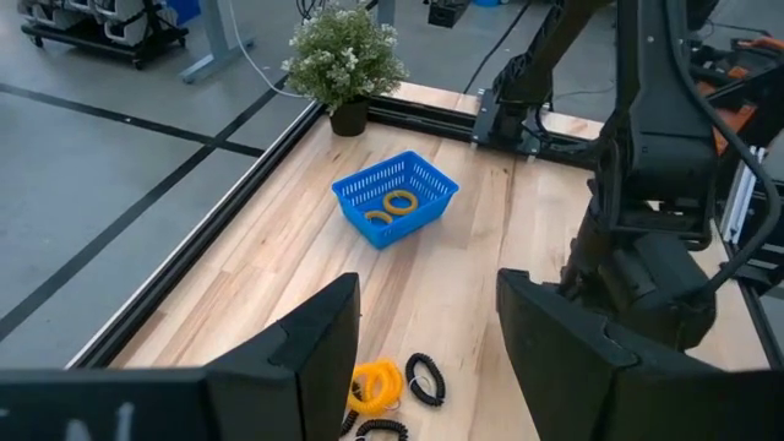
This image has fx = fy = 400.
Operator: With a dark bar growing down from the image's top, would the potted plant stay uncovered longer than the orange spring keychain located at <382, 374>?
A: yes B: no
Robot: B
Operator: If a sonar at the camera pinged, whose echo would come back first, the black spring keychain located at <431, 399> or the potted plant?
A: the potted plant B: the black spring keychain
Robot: B
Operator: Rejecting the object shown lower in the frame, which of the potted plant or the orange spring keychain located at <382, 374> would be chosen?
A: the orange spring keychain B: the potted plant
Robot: B
